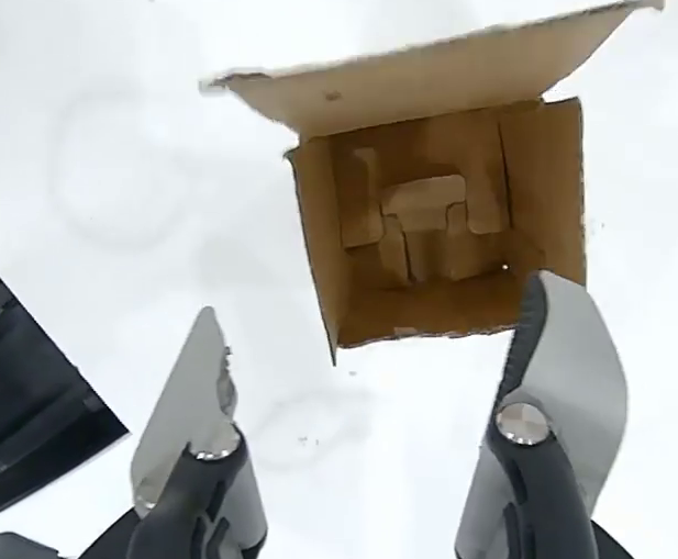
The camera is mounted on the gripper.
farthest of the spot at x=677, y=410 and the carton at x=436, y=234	The spot at x=677, y=410
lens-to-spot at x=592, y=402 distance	3.4 inches
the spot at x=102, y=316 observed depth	12.0 inches
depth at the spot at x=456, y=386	11.4 inches
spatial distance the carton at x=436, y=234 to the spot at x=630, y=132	4.2 inches
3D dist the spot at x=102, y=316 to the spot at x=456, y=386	7.9 inches
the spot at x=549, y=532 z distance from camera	2.7 inches
